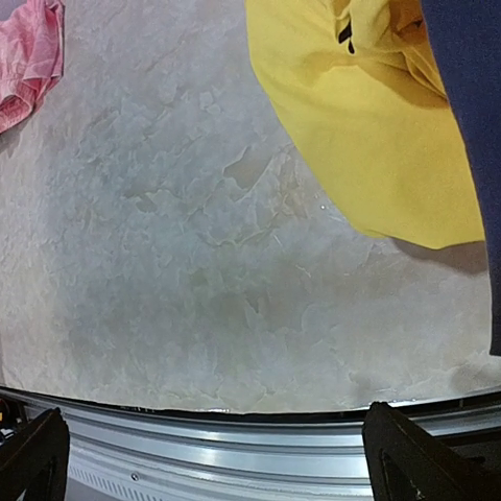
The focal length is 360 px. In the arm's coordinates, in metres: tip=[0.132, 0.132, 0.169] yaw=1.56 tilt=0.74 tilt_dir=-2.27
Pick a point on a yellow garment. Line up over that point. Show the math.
Yellow garment: at (367, 117)
Spot straight below the gripper: (353, 325)
Gap right in the image ≈ 0.033 m
Gap up in the image ≈ 0.105 m
Image right, in the arm's axes = (cos(yaw), sin(yaw)) = (cos(1.56), sin(1.56)) = (0.011, 1.000)
Image up, in the arm's axes = (-sin(yaw), cos(yaw)) = (-1.000, 0.011)
Move = gap right · image right + gap up · image up = 0.033 · (0.011, 1.000) + 0.105 · (-1.000, 0.011) = (-0.105, 0.034) m
Target = tip + move = (0.132, 0.132) + (-0.105, 0.034) = (0.027, 0.166) m
Length of the move = √((-0.105)² + 0.034²) = 0.110 m
Lined up already (within 0.02 m)? 0.110 ≥ 0.02, so no
